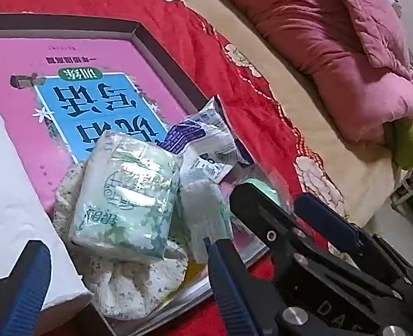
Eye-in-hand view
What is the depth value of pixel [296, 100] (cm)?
62.3 cm
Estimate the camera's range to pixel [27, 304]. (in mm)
83 mm
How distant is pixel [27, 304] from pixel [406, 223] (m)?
2.332 m
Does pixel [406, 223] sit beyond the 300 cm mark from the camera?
no
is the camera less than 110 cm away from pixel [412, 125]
yes
